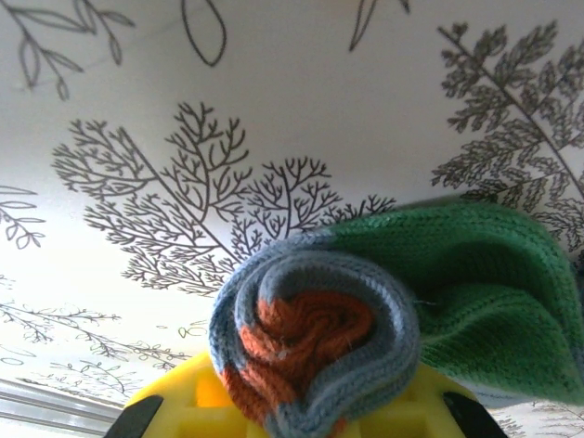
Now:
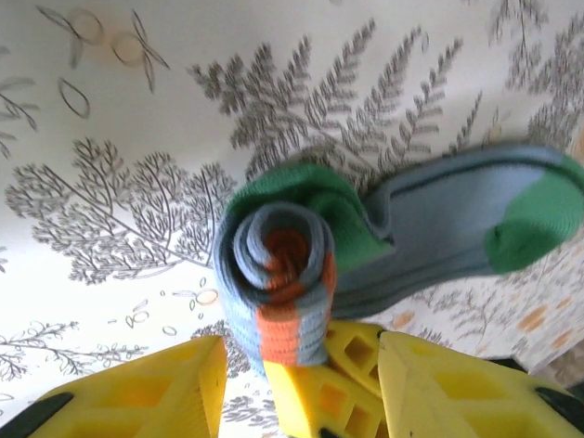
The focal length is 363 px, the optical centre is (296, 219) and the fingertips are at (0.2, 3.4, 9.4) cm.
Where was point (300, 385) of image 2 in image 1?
out of view
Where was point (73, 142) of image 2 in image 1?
[178, 105]
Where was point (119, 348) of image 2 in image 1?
[161, 349]
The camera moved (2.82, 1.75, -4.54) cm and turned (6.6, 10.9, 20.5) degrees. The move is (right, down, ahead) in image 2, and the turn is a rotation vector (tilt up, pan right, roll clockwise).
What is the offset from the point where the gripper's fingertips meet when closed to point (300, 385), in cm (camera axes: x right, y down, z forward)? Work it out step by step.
Same point in image 1: out of view, so can't triangulate
Estimated depth ≈ 13.7 cm
Right of the camera = (x − centre x) × depth / focal length = (300 − 296) × 13.7 / 363 = 0.2 cm
Down from the camera = (y − centre y) × depth / focal length = (385 − 219) × 13.7 / 363 = 6.3 cm
Offset = (right, down, depth) − fingertips = (0.2, 6.3, 13.7) − (0.2, 3.4, 9.4) = (0.0, 2.9, 4.3) cm
Between the fingers? no
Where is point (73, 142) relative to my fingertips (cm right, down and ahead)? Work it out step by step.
Same point in image 1: (178, 105)
Lens distortion: small
Without the rotation = (178, 105) rotated by (-6.6, -10.9, -20.5) degrees = (72, 204)
Parallax in y = 204 − 142 = 62 px
Pixels from centre = 204 − 219 = -15 px
Depth = (focal length × move down − pixels from centre × move ahead) / parallax = (363 × 1.75 − (-15) × (-4.54)) / 62 = (635.25 − 68.1) / 62 = 567.15 / 62 = 9.1 cm
Right of the camera = (x − centre x) × depth / focal length = (73 − 296) × 9.1 / 363 = -5.6 cm
Down from the camera = (y − centre y) × depth / focal length = (142 − 219) × 9.1 / 363 = -1.9 cm
Offset = (right, down, depth) − fingertips = (-5.6, -1.9, 9.1) − (0.2, 3.4, 9.4) = (-5.8, -5.3, -0.3) cm
Between the fingers? no
